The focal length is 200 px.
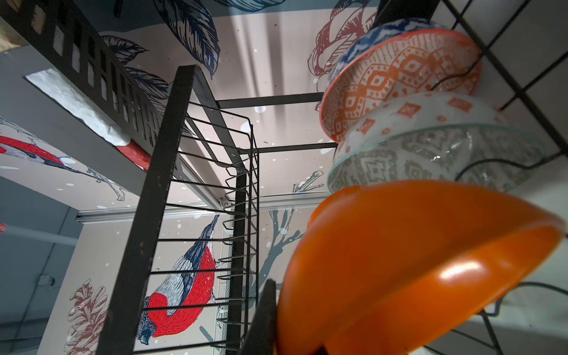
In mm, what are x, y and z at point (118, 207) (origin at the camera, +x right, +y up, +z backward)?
(-608, -113, -734)

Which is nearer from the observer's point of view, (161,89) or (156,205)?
(156,205)

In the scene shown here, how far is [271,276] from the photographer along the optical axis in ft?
2.11

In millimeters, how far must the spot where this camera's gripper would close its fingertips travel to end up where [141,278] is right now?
76

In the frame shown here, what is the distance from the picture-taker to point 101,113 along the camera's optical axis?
17.7 centimetres

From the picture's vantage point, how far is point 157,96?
36.1 centimetres

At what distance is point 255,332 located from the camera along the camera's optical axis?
63 millimetres

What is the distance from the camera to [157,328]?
0.60m

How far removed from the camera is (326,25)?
272mm

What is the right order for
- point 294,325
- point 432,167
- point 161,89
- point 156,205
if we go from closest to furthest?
1. point 294,325
2. point 156,205
3. point 432,167
4. point 161,89

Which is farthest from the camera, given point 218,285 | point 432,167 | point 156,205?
point 218,285

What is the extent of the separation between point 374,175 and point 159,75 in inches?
13.99

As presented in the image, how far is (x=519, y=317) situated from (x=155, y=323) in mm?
799

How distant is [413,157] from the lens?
180mm

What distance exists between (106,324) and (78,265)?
883mm

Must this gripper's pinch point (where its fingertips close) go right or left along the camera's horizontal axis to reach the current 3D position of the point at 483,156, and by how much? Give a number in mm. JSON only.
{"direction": "right", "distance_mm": 140}

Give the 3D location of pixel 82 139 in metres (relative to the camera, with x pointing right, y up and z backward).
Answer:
(-0.191, 0.031, -0.189)

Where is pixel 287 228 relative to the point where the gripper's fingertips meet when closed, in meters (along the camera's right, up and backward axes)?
(0.019, -0.126, -0.608)

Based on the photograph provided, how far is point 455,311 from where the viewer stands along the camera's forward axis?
112 millimetres

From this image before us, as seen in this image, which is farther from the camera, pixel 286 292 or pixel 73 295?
pixel 73 295

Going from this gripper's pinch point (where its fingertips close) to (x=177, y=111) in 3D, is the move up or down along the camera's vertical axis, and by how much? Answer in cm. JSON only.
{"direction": "up", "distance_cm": 9.7}

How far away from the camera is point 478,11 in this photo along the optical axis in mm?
130

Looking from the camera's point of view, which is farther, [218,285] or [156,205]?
[218,285]

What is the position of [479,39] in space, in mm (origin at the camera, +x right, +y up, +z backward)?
(128, 82, -130)

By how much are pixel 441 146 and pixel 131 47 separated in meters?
0.40

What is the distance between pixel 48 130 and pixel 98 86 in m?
0.05

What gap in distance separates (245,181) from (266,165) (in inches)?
8.63
